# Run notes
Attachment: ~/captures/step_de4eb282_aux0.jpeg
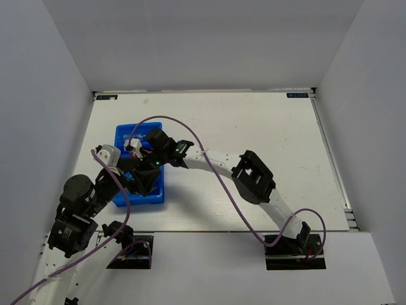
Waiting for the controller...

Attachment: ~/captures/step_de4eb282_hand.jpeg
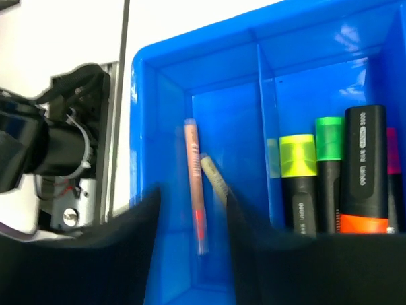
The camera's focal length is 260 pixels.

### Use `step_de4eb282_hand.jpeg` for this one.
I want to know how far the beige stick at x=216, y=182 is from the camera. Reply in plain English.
Depth: 0.234 m.

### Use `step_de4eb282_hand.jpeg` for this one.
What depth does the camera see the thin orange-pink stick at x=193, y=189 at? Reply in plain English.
Maybe 0.235 m.

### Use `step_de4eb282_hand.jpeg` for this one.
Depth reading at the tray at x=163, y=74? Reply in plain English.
Looks like 0.219 m.

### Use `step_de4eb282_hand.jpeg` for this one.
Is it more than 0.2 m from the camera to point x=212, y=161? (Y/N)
Y

